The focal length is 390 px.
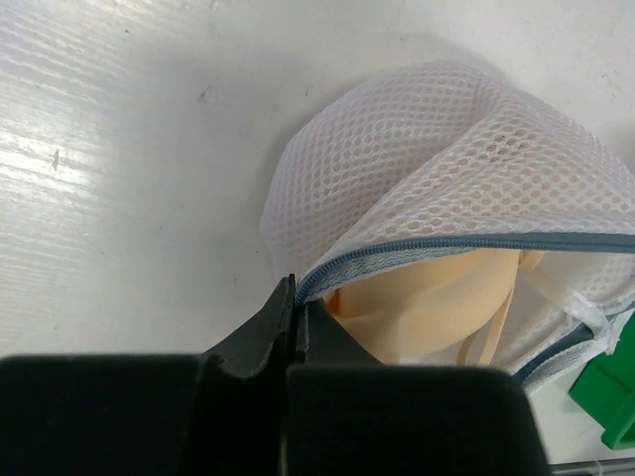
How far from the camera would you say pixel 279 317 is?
0.102 meters

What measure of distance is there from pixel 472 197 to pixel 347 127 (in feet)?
0.221

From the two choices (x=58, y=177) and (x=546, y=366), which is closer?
(x=58, y=177)

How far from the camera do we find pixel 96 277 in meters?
0.196

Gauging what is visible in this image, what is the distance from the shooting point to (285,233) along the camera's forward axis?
0.558 feet

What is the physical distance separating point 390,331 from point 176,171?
126 millimetres

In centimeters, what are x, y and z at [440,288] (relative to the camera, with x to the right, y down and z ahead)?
(5.5, 2.1, 17.1)

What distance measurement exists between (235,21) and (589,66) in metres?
0.234

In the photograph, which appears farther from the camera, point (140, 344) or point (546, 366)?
point (140, 344)

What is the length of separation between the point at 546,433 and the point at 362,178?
1.580 feet

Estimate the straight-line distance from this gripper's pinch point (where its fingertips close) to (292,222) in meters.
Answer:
0.032

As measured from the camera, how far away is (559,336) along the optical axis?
0.606 feet

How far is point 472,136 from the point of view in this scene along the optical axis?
136 millimetres

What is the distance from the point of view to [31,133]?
0.161 m

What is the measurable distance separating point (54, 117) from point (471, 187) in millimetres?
168

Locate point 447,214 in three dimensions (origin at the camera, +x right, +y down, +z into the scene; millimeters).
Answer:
(41, -8, 120)

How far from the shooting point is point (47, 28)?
0.490 feet

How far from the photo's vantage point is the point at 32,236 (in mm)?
177

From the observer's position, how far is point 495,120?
0.139m

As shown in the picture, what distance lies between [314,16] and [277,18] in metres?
0.018

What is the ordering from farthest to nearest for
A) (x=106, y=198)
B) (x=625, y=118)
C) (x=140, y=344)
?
(x=625, y=118), (x=140, y=344), (x=106, y=198)

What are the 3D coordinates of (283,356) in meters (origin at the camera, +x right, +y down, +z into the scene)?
(-0.007, 0.024, 0.079)

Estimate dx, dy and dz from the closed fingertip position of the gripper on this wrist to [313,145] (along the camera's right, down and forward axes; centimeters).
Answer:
(0.5, -6.0, 2.2)

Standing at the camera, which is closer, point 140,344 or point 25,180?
point 25,180

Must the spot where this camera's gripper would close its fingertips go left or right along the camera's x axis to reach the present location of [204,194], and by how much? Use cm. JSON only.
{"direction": "left", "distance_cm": 5.1}

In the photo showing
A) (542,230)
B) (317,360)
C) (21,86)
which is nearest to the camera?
(317,360)

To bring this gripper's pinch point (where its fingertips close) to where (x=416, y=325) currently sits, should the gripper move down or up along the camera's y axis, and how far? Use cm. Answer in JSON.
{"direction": "down", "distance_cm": 2.1}
